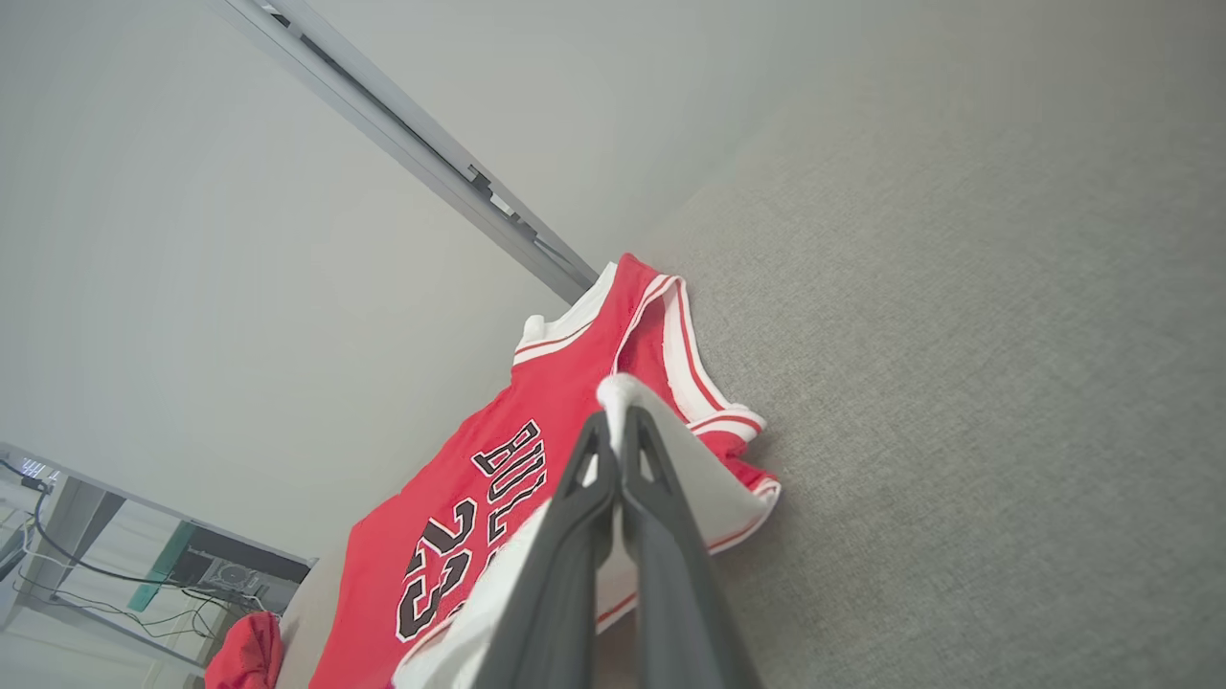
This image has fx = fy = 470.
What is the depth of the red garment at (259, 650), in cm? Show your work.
Actual size ≈ 6.2 cm
Edge pixels: (219, 650), (283, 650)
Apparent size = 283 - 219 = 64 px
Distance = focal length · actual size / apparent size = 470 · 6.2 / 64 = 45.5 cm
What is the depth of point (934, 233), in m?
0.22
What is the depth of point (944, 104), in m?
0.27
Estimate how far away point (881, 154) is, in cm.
27.8
